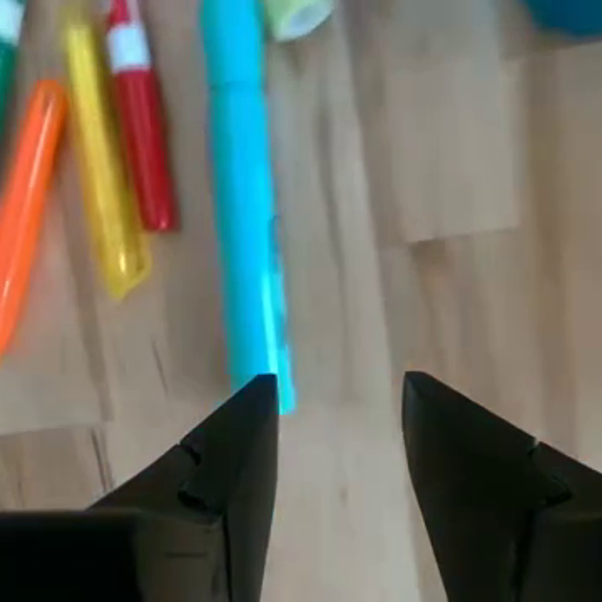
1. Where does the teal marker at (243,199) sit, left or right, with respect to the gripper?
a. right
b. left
b.
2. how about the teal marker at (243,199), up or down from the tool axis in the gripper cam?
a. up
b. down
a.
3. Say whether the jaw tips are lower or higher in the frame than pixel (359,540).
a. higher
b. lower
a.
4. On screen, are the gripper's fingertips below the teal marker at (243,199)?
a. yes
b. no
a.
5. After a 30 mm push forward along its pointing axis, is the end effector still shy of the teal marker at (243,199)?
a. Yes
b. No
a.
